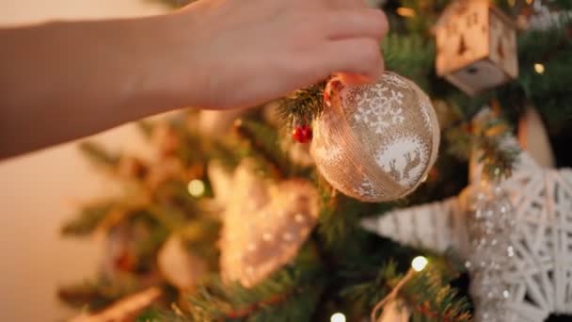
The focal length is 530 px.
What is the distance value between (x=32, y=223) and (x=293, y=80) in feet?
2.86

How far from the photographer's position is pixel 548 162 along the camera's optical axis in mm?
565

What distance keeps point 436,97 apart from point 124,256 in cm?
62

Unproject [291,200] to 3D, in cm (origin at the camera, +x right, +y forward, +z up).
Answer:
(1, 57, -4)

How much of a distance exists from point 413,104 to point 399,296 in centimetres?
19

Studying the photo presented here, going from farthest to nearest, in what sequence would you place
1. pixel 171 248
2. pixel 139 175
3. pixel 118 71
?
pixel 139 175 > pixel 171 248 > pixel 118 71

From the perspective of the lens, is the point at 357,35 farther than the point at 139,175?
No

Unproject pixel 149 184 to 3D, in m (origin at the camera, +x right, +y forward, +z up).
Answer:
(-0.24, 0.91, -0.04)

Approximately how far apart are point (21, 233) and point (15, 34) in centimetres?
84

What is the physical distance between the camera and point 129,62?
0.28 m

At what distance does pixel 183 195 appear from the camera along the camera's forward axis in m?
0.84

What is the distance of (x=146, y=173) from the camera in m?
0.96

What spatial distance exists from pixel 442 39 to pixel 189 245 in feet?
1.49

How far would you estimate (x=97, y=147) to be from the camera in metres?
0.97

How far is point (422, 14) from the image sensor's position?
2.01 feet

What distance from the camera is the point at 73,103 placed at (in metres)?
0.27

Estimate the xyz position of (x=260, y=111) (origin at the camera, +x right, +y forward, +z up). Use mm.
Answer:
(-34, 683, 64)

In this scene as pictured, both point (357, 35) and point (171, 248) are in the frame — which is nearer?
point (357, 35)

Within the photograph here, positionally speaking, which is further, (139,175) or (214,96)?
(139,175)

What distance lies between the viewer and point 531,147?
0.56 metres

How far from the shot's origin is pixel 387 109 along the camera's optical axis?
37 cm

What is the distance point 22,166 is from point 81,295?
12.0 inches

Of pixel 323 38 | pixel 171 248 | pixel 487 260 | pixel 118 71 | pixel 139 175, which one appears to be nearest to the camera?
pixel 118 71
